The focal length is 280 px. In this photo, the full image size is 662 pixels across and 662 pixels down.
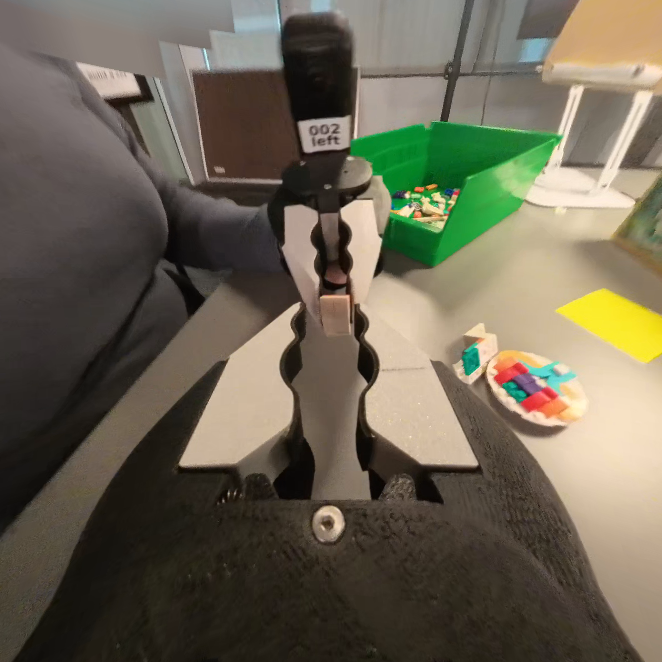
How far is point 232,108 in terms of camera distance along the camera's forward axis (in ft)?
7.981

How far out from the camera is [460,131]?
1.564ft

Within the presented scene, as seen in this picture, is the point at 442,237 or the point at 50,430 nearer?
the point at 50,430

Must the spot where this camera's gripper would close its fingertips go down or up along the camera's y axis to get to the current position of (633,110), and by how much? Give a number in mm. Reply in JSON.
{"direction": "up", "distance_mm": 305}

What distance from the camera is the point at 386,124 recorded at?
7.982 feet

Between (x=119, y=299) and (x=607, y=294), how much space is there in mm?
468

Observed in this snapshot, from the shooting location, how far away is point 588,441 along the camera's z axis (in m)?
0.185

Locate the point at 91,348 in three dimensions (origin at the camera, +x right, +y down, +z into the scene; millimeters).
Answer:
(-168, 12, 195)

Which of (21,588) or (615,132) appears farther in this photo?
(615,132)

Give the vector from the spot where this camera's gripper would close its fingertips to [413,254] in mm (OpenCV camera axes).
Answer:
(103, -81, 191)

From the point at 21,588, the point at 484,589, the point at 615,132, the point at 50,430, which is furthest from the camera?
the point at 615,132

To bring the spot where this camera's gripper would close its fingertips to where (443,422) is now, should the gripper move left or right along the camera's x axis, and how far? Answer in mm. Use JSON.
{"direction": "right", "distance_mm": 30}

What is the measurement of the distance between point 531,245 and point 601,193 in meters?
0.267

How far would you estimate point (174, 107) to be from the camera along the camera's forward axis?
8.254 ft

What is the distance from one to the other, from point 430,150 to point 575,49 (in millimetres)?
276

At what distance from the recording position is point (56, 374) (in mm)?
174

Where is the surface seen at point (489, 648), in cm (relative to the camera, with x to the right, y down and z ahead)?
(2.1, 4.3, 3.8)

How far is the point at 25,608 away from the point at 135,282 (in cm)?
20.5

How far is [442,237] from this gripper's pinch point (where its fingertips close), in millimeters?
206

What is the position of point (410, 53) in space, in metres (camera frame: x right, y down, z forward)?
(0.608, -2.120, 2.123)

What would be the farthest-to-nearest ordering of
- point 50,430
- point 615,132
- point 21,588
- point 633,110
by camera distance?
point 615,132 > point 633,110 > point 50,430 > point 21,588

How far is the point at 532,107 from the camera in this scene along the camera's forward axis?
216.6 centimetres

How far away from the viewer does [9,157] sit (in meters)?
0.155

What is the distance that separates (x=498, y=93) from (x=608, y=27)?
7.825ft

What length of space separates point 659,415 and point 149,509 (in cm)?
30.5

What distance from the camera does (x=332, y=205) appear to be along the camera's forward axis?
221mm
